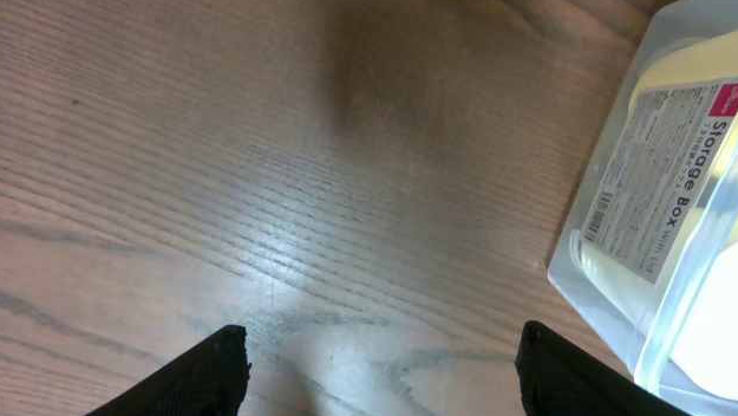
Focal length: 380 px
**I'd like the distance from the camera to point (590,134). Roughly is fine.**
About 216 mm from the camera.

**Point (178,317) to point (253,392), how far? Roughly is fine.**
That's roughly 68 mm.

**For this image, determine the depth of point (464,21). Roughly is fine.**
198 mm.

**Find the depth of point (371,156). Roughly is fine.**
It's roughly 213 mm from the lens.

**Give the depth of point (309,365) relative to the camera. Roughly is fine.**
About 243 mm from the camera.

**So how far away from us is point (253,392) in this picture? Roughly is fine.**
Its depth is about 247 mm.

